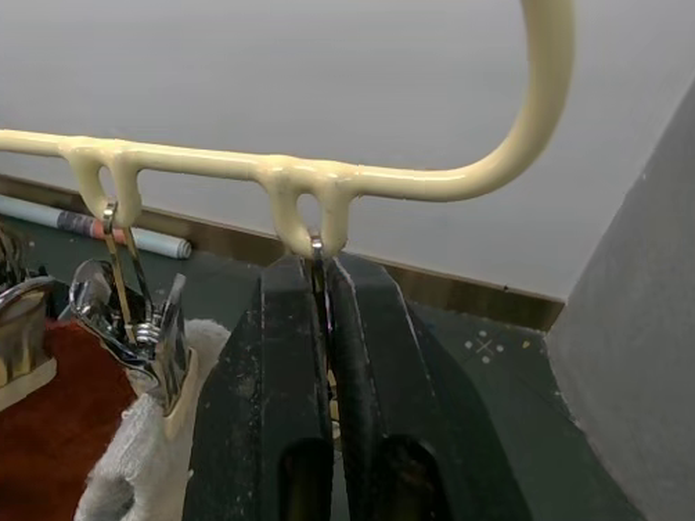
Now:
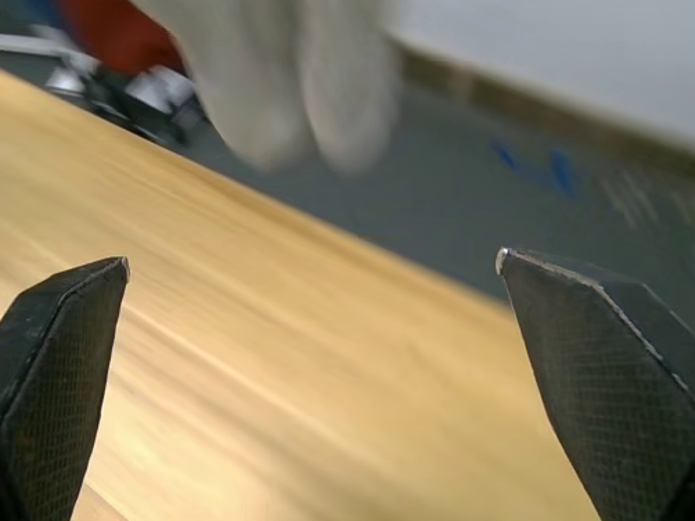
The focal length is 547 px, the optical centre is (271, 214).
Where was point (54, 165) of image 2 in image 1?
out of view
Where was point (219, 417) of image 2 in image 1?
out of view
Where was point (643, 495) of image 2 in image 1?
on the gripper
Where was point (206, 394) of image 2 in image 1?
out of view
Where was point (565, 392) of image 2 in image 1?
on the gripper
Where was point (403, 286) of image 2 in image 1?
out of view
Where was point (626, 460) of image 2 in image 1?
on the gripper
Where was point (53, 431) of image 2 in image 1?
on the gripper
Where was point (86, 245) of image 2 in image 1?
out of view
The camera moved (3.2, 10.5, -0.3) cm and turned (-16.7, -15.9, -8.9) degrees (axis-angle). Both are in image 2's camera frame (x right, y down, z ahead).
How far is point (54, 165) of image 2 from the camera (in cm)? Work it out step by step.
In image 1: out of view, so can't triangulate
Estimated depth ≈ 33.9 cm
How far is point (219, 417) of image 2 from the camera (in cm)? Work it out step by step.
In image 1: out of view, so can't triangulate
Estimated depth ≈ 24.8 cm
